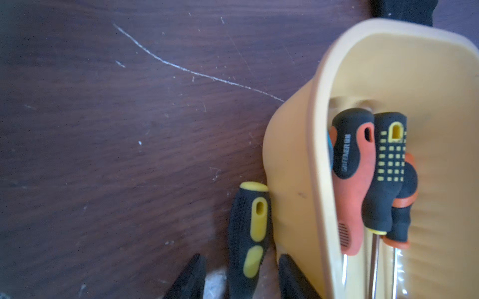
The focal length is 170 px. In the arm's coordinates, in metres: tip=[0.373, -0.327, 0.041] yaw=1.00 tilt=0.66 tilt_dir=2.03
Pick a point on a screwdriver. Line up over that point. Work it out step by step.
Screwdriver: pixel (351, 131)
Going straight down, the gripper lands at: (240, 256)
Offset right in the picture ≈ 0.079 m
Offset up in the picture ≈ 0.072 m
Picture right, in the arm's axes = (cos(yaw), sin(yaw)) = (cos(1.00), sin(1.00)) = (0.540, 0.841)
Picture up, in the arm's axes = (-sin(yaw), cos(yaw)) = (-0.841, 0.540)
Move = offset right × picture right + offset up × picture up = 0.079 × (0.540, 0.841) + 0.072 × (-0.841, 0.540) = (-0.018, 0.105) m
New position = tip + move = (0.373, -0.327) + (-0.018, 0.105) = (0.355, -0.222) m
Distance to move = √((-0.018)² + 0.105²) = 0.107 m
Already lined up (within 0.02 m)? 0.107 ≥ 0.02, so no
